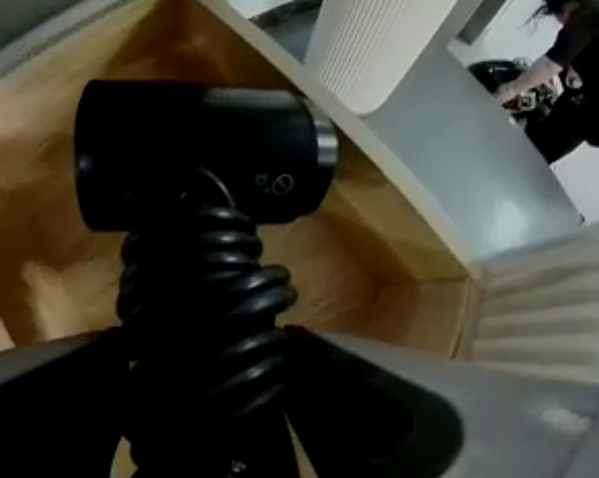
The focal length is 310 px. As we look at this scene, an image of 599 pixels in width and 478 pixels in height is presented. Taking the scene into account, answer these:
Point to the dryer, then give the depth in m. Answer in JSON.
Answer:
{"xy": [200, 156], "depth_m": 0.099}

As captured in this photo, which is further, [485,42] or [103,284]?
[485,42]

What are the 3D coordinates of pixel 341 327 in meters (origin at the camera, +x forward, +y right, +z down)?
(0.253, 0.034, 0.070)

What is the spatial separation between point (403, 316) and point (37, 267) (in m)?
0.253

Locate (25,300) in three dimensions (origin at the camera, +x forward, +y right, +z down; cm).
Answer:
(13.4, -15.1, 4.3)

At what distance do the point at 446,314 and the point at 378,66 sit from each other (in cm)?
68.8

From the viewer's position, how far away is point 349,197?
214mm

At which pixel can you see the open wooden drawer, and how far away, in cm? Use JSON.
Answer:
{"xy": [19, 216], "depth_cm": 17.3}

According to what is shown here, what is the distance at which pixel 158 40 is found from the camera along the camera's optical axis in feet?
0.632

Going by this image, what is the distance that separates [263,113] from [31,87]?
0.172 meters

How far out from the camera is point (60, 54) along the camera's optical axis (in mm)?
137

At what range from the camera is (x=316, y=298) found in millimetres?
251

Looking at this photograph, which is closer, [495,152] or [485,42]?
[495,152]

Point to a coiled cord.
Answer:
[204, 298]

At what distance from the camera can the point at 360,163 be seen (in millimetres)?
182

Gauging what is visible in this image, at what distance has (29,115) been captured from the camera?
0.499 feet

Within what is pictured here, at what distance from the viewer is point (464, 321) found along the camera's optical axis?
0.545 feet

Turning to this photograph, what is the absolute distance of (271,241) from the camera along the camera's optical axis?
0.812ft

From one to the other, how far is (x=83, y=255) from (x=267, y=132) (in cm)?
18.3
